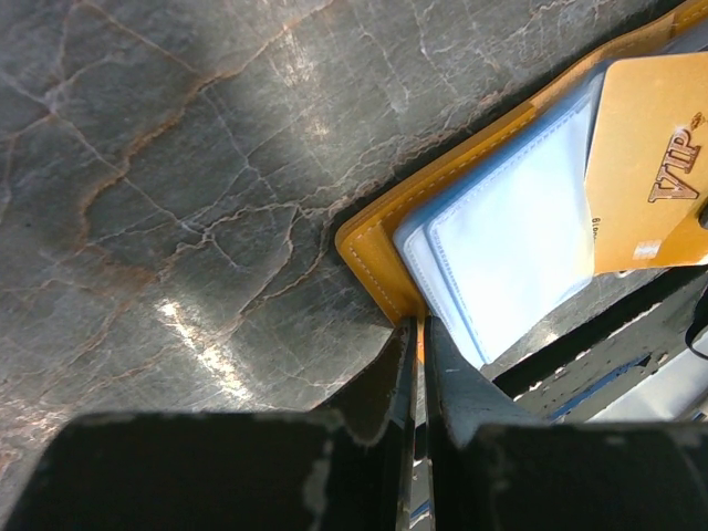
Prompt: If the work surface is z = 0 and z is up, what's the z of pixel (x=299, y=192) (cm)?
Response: 0.0

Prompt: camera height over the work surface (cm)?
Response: 8.4

